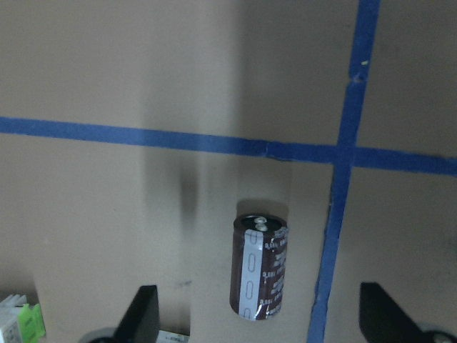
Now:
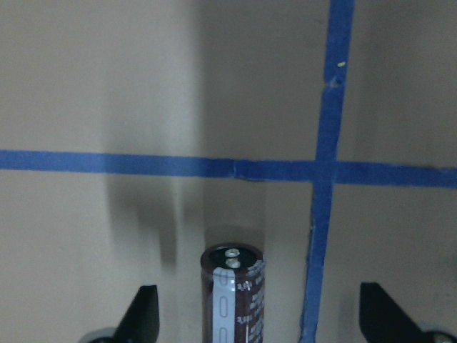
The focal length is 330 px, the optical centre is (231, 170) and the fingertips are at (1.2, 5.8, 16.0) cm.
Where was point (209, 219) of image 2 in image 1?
[242, 191]
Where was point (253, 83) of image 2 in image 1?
[286, 76]
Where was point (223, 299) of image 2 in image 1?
[251, 255]
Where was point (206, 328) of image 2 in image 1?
[236, 280]
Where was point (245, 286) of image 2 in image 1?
[271, 246]
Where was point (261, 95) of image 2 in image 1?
[293, 86]
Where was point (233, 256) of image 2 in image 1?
[261, 223]
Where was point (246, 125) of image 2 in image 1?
[278, 111]
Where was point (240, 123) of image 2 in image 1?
[273, 109]
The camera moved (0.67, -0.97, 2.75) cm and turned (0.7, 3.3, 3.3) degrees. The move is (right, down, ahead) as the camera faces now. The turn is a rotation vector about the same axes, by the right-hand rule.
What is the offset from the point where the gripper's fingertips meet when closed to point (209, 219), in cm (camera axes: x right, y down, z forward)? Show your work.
Match in image 1: (242, 191)
Lens distortion: small
With the camera's turn undone = (242, 191) rotated by (-0.7, -3.3, -3.3) degrees = (224, 195)
Disparity in y = 195 - 219 = -24 px
Pixels from centre = 195 - 170 = 25 px
Depth = (focal length * move down - pixels from centre * move ahead) / disparity = (330 * (-0.97) - 25 * 2.75) / (-24) = (-320.1 - 68.75) / (-24) = -388.85 / (-24) = 16.2 cm
Right of the camera = (x - centre x) * depth / focal length = (209 - 231) * 16.2 / 330 = -1.1 cm
Down from the camera = (y - centre y) * depth / focal length = (219 - 170) * 16.2 / 330 = 2.4 cm
From the fingertips = (right, down, depth) - fingertips = (-1.1, 2.4, 16.2) - (1.2, 5.8, 16.0) = (-2.3, -3.4, 0.2) cm
Would closing now pinch that exact spot? no
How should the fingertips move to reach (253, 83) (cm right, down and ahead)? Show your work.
Match in image 1: (286, 76)
Lens distortion: small
With the camera's turn undone = (286, 76) rotated by (-0.7, -3.3, -3.3) degrees = (261, 79)
Disparity in x = 261 - 253 = 8 px, too small to triangulate
Depth: about 14.7 cm
Right of the camera = (x - centre x) * depth / focal length = (253 - 231) * 14.7 / 330 = 1.0 cm
Down from the camera = (y - centre y) * depth / focal length = (83 - 170) * 14.7 / 330 = -3.9 cm
From the fingertips = (right, down, depth) - fingertips = (1.0, -3.9, 14.7) - (1.2, 5.8, 16.0) = (-0.2, -9.7, -1.3) cm
Would closing now pinch that exact spot? no
